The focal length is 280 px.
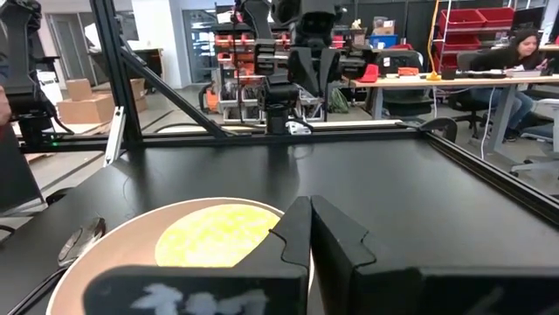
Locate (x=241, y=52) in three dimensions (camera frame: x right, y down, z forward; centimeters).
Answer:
(-28.3, -77.5, 207.7)

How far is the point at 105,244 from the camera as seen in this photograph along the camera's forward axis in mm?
273

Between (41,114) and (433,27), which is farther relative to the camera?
(433,27)

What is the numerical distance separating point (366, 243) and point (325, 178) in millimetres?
439

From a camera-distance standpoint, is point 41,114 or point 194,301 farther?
point 41,114

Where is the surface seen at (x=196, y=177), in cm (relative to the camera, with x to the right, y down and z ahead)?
(-15.4, 3.5, 52.4)

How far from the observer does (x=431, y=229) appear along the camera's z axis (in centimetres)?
35.6

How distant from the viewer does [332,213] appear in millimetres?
86

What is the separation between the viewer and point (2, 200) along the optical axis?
176.1cm

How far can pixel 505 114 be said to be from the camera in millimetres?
2414

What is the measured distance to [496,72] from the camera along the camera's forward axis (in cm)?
229.5

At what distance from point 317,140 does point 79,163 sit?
9.219 feet

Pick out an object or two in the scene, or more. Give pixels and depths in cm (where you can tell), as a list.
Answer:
- table (419, 189): 45.6 cm
- person (515, 57)

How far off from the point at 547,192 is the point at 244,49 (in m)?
2.251

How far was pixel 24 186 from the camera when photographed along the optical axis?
73.77 inches

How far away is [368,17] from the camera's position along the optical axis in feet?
11.728

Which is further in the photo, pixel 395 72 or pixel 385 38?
pixel 385 38

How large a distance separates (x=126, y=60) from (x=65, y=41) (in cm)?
464.4
